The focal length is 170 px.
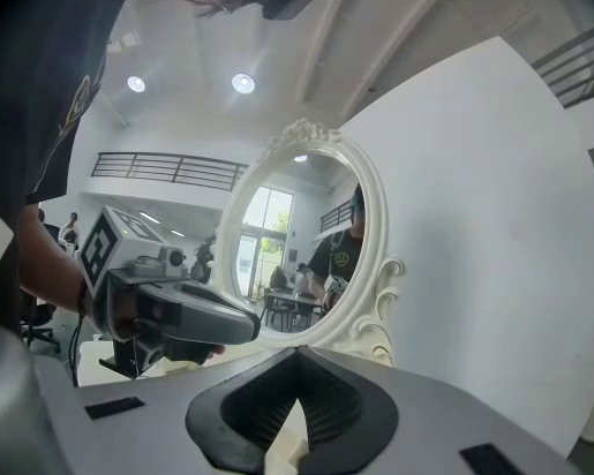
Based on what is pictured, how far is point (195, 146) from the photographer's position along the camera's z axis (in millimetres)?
3851

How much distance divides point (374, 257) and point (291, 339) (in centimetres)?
26.5

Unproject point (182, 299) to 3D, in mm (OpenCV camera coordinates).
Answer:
(-89, 46, 118)

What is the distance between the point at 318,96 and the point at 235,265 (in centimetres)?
528.2

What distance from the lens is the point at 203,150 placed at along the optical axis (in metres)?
3.90

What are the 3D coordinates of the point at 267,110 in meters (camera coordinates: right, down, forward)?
(-0.795, -3.337, 4.116)

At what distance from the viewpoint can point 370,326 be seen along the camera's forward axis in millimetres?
302

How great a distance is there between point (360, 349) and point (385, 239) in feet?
0.77

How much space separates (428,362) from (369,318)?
139 millimetres

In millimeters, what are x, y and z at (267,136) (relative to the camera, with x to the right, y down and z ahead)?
(-793, -2661, 4342)

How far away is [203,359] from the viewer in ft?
0.47

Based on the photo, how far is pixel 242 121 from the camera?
425.5 centimetres

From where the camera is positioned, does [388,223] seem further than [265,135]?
No

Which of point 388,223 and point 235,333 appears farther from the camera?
point 388,223

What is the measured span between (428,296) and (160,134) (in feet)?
19.02

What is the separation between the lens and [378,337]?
29.1cm

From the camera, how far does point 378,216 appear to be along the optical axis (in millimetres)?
356

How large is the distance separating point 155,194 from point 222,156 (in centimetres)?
179.7

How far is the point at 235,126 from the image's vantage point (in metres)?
4.19

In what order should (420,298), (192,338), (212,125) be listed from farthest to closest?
(212,125)
(420,298)
(192,338)

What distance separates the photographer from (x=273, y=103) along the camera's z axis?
408.2 centimetres

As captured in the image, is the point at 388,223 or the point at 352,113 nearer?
the point at 388,223

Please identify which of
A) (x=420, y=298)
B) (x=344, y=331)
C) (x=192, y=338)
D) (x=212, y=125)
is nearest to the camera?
(x=192, y=338)
